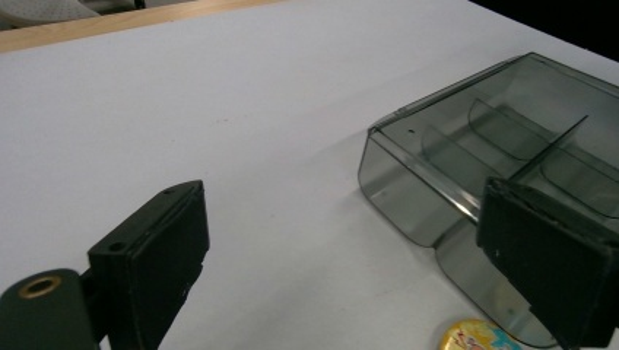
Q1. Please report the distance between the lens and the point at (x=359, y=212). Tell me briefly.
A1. In camera coordinates, the point at (x=359, y=212) has a depth of 19.1 cm.

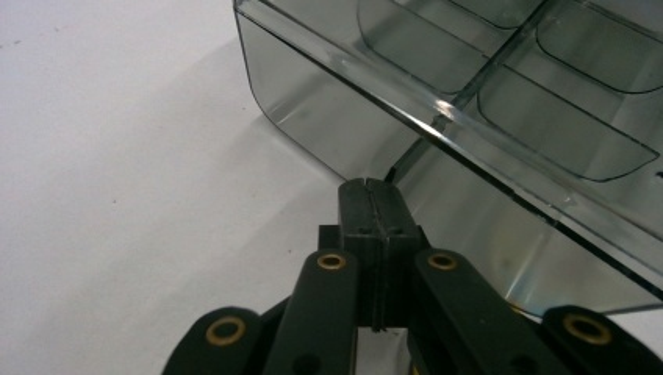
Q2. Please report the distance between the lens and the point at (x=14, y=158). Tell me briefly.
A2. In camera coordinates, the point at (x=14, y=158) has a depth of 11.5 cm.

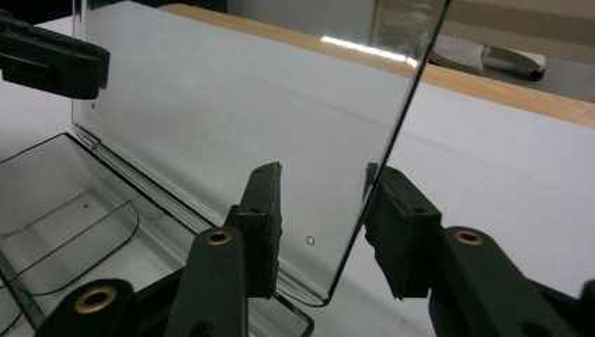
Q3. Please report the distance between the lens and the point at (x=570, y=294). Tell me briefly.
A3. In camera coordinates, the point at (x=570, y=294) has a depth of 15.0 cm.

